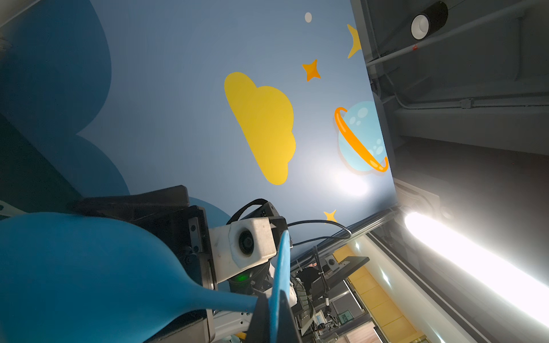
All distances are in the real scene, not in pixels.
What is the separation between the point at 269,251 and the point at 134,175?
24.97 inches

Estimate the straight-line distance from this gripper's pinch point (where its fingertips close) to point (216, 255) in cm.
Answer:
11.6

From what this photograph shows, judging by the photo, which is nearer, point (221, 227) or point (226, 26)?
point (221, 227)

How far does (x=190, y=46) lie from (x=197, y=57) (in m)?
0.028

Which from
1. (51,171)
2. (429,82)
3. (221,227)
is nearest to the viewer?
(221,227)

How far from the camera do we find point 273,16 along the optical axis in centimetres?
52.7

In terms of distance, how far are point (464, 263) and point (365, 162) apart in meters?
0.384

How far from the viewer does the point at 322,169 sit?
706 millimetres

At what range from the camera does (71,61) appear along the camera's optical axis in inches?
19.51

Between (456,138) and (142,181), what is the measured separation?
9.470 feet

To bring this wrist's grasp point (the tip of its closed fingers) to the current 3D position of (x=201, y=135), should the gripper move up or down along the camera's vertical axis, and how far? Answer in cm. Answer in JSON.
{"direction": "up", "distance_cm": 21.1}

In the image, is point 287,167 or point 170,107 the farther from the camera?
point 287,167

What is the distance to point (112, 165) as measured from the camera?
0.591 meters

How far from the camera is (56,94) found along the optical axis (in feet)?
1.684

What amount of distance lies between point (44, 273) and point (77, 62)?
66.3 centimetres

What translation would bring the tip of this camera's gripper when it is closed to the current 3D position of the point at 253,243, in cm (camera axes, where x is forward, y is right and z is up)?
(6.4, -1.4, 1.0)

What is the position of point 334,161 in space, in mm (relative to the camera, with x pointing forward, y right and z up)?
(704, 233, 95)

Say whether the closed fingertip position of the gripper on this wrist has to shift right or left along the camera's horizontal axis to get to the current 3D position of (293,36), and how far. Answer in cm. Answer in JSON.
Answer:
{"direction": "right", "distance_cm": 6.5}

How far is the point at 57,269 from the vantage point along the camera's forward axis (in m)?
0.089

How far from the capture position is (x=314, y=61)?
0.581m

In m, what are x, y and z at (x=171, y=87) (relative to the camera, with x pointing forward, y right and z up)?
(0.548, -0.282, 0.272)

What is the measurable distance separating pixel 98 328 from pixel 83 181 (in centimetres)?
70.6

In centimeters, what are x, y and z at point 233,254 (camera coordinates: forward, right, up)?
(16.9, -3.3, -5.3)

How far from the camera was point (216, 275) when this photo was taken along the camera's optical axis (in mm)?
193

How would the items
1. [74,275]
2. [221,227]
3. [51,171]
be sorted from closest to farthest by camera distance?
[74,275], [221,227], [51,171]

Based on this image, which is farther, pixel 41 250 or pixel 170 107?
pixel 170 107

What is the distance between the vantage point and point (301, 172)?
0.698 m
